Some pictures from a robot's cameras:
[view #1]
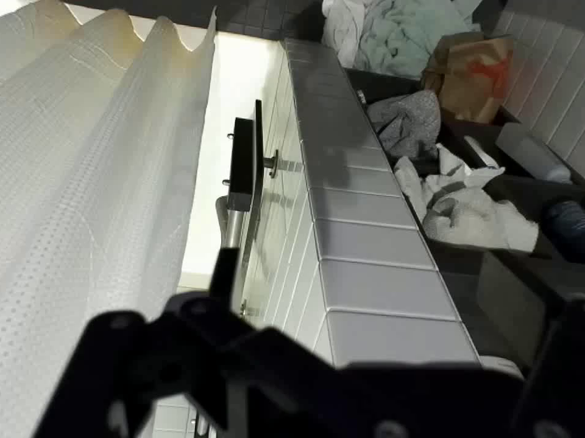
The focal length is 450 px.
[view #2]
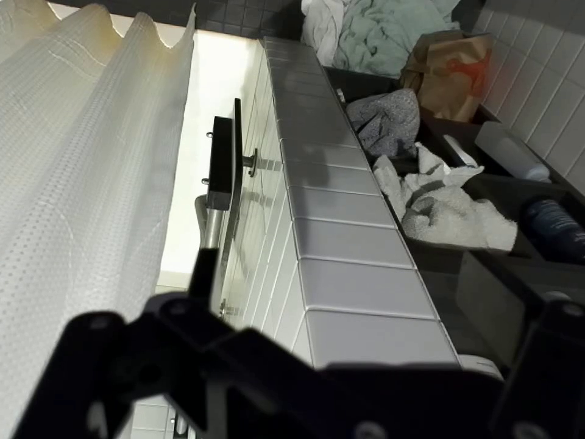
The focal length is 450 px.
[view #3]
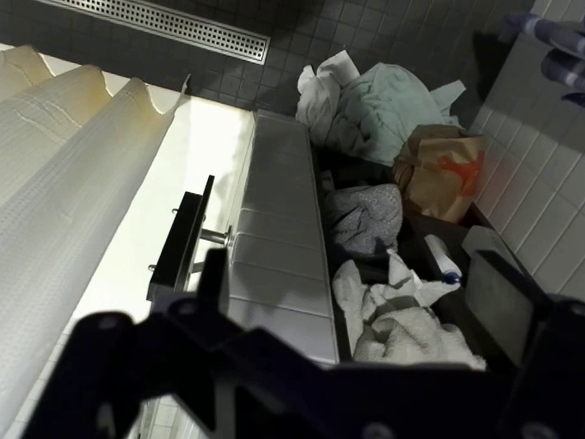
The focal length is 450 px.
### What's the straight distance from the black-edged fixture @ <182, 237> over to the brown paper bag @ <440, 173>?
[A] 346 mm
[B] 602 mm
B

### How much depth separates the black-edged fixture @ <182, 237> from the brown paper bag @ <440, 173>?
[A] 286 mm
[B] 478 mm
A

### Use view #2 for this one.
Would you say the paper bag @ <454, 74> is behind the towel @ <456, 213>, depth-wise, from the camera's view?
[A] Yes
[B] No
A

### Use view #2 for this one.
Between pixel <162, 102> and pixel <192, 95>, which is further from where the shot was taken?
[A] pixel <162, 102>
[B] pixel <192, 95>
B

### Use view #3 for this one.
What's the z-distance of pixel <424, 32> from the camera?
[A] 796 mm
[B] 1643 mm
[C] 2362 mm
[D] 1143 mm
D

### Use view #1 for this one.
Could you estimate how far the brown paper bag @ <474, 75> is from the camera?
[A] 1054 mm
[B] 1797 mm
A

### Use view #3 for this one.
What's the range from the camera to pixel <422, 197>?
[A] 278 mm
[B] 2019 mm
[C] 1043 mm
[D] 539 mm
C

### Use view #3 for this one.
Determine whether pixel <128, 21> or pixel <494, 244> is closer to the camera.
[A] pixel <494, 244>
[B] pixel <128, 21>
A

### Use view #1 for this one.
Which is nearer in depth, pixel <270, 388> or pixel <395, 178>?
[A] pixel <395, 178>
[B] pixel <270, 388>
B

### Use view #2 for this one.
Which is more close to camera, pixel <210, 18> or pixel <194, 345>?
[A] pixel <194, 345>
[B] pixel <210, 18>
A

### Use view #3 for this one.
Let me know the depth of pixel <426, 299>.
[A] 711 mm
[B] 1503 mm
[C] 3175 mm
A

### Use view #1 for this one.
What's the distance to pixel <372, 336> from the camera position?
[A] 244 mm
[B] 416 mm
B

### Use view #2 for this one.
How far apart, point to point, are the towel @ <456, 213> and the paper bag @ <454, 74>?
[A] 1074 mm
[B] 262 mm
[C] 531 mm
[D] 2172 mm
C

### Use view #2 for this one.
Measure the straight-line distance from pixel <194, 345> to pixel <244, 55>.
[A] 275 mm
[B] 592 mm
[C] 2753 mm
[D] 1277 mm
D

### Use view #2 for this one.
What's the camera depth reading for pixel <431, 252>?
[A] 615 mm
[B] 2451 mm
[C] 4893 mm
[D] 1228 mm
A

